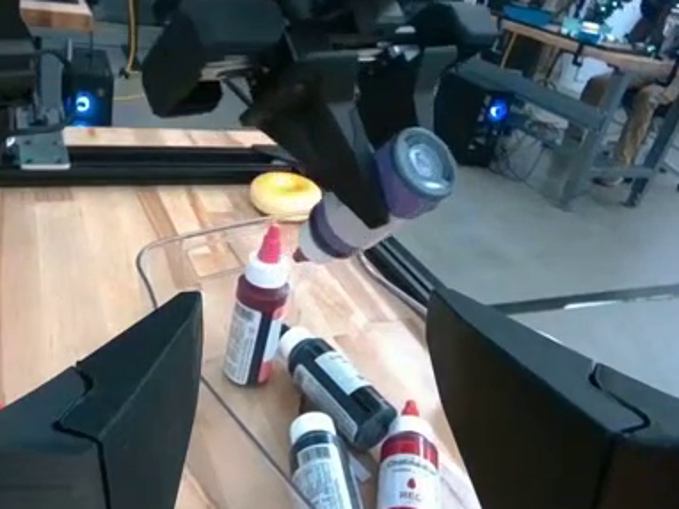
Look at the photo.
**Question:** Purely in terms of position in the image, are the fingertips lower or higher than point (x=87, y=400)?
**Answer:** higher

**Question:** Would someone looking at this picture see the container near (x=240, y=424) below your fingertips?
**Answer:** yes

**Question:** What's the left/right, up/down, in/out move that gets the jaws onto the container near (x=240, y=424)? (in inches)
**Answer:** left 1.3 inches, down 8.0 inches, forward 8.6 inches

